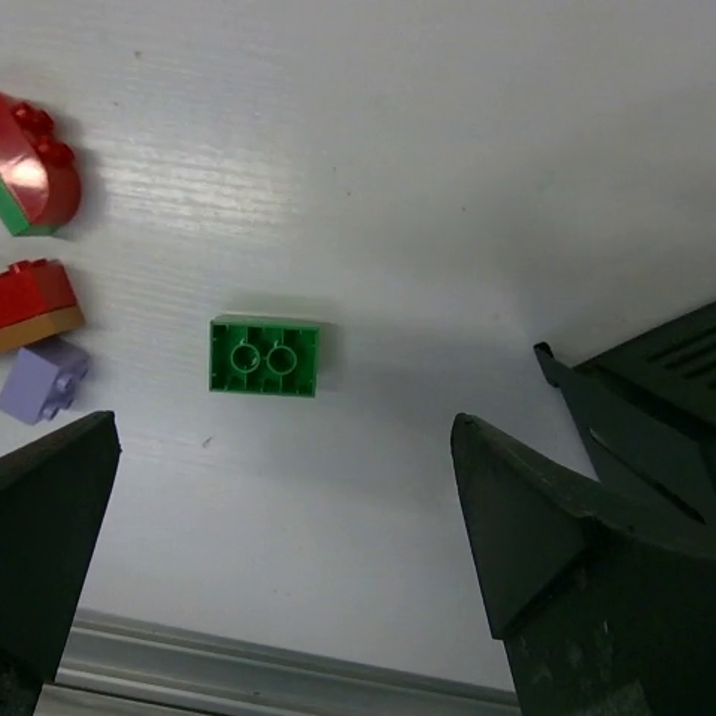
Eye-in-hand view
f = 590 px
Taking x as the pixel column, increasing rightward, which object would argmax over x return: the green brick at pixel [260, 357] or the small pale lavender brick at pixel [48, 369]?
the green brick
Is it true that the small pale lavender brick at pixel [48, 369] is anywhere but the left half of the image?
no
